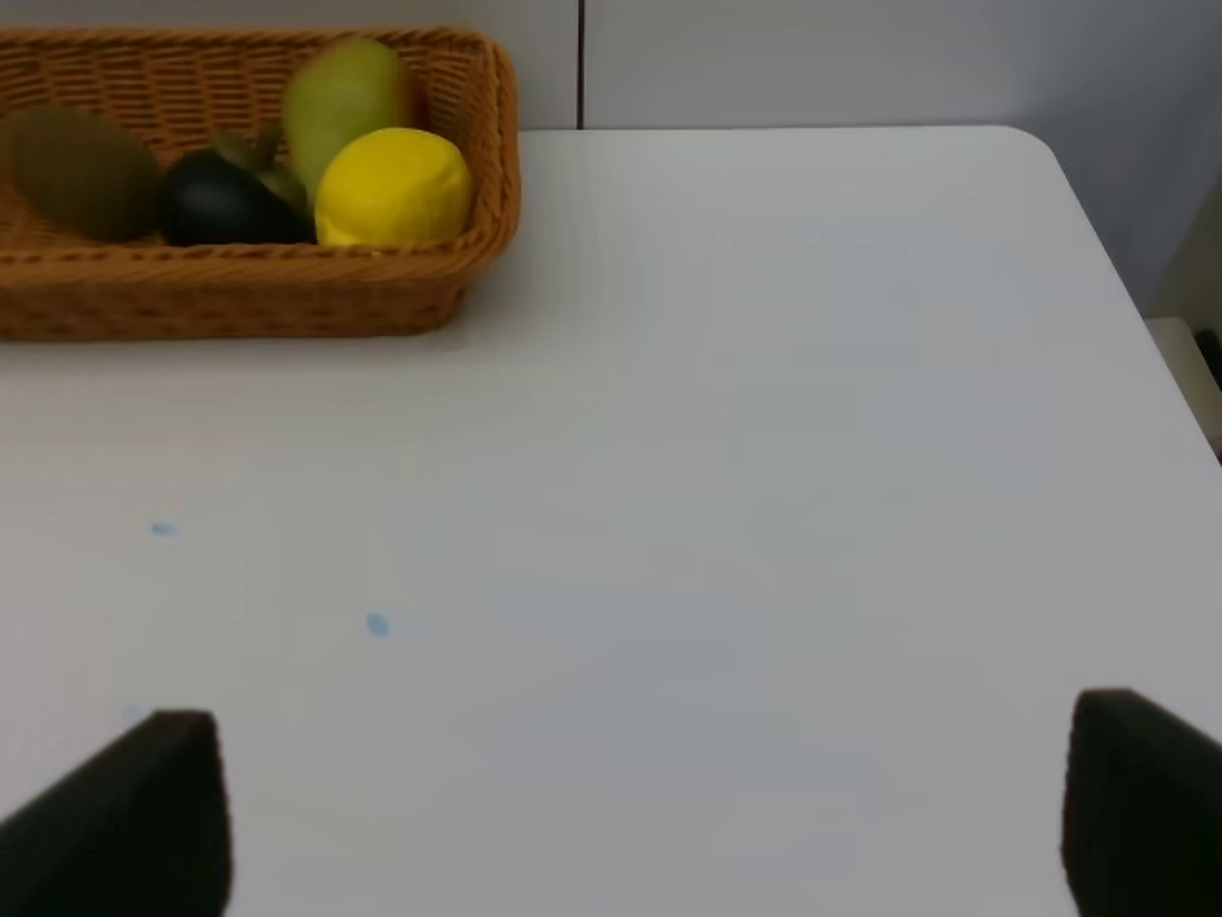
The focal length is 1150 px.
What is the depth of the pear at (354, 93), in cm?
56.3
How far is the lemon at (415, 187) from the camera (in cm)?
50.4
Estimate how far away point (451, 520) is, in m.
0.470
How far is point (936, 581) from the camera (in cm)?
45.6
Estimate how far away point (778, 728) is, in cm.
40.9
